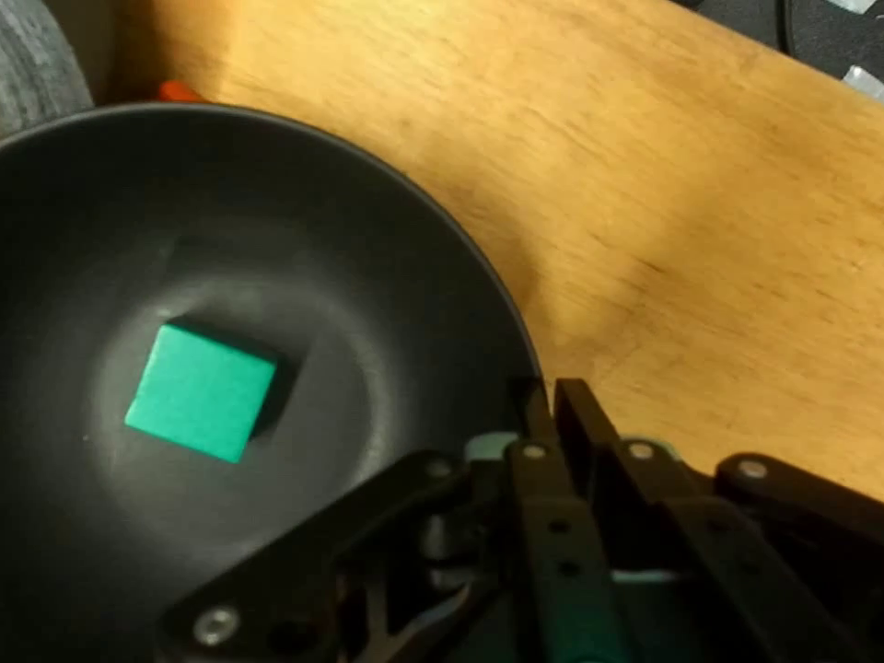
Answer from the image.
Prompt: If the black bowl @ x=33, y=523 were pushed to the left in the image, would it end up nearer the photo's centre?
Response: no

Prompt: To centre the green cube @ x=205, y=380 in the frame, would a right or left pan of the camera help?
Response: left

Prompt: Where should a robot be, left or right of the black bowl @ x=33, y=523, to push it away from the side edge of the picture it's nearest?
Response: left

